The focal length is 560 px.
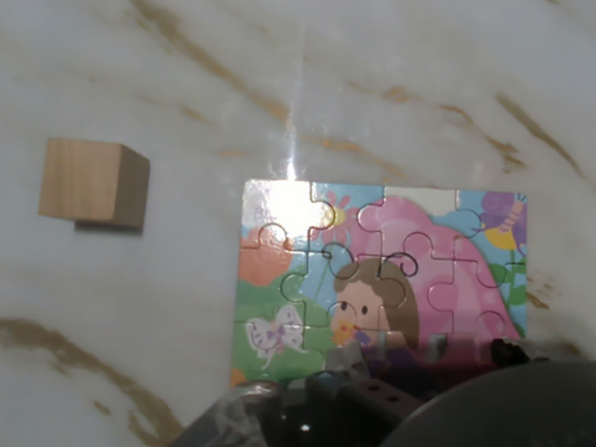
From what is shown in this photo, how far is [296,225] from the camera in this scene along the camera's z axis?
237 millimetres

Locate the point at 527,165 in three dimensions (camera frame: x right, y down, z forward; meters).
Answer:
(0.098, -0.025, 0.236)

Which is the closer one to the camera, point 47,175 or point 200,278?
point 47,175

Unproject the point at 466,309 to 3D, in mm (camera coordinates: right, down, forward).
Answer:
(69, 36, 229)

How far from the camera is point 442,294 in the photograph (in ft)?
0.75

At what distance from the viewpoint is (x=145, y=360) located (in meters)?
0.24

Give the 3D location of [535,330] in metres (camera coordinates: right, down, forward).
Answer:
(0.098, 0.044, 0.228)

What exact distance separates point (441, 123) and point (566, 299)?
0.298 feet

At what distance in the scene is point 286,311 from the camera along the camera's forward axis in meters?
0.23

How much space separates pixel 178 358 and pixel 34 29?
15.7 centimetres

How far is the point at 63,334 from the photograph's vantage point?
0.793 feet

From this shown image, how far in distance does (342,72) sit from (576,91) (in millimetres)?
101

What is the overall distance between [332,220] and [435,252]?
4.5cm

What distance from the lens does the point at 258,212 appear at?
24.0cm

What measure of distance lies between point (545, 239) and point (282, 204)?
0.367 ft

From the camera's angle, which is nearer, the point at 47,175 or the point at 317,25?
the point at 47,175

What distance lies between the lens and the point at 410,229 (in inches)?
9.20

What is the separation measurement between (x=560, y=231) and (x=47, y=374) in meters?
0.22

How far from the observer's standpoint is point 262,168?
0.24 meters

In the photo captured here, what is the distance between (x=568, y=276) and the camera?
0.23m
